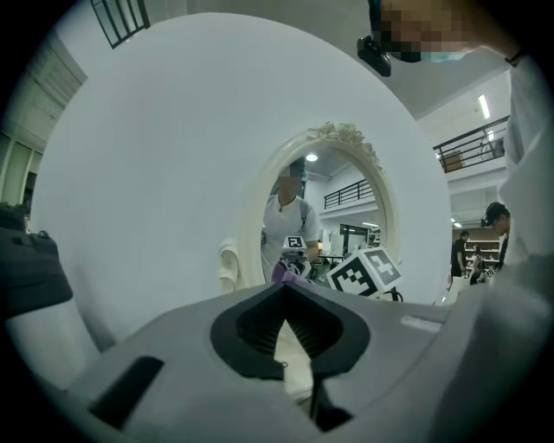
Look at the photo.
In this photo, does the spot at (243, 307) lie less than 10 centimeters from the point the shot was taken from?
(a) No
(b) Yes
(b)
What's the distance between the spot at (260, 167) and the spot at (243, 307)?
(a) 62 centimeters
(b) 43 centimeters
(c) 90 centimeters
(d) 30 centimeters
(d)
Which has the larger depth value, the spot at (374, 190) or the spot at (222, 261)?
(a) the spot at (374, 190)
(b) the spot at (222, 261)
(a)
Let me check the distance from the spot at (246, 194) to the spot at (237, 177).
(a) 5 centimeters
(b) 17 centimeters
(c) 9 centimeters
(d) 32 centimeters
(a)
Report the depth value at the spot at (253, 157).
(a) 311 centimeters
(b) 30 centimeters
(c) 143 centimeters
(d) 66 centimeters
(b)
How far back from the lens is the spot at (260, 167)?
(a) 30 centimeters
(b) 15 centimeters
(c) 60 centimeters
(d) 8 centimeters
(a)
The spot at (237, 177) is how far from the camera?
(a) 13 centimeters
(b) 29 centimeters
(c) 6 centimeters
(b)
